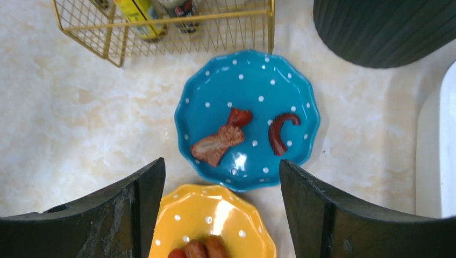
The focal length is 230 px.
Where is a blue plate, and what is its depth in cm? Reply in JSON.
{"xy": [253, 80], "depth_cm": 34.0}
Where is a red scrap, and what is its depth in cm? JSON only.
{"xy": [239, 115], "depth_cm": 31.3}
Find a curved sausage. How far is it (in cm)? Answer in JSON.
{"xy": [275, 130], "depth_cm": 30.6}
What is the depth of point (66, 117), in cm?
39.8
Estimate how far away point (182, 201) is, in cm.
32.7
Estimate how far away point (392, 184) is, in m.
0.293
